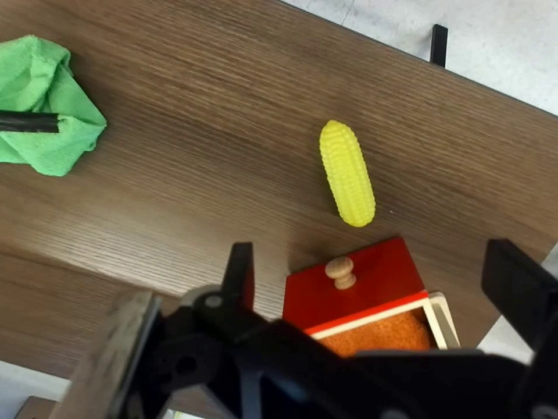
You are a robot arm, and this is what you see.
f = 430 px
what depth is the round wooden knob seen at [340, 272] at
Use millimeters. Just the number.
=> 360
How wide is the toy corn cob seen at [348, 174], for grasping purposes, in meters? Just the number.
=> 0.032
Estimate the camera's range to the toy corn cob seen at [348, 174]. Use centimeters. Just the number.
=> 32.8
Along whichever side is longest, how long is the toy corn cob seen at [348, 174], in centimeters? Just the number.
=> 8.9
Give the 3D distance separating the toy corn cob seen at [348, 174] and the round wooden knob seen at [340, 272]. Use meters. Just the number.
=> 0.086
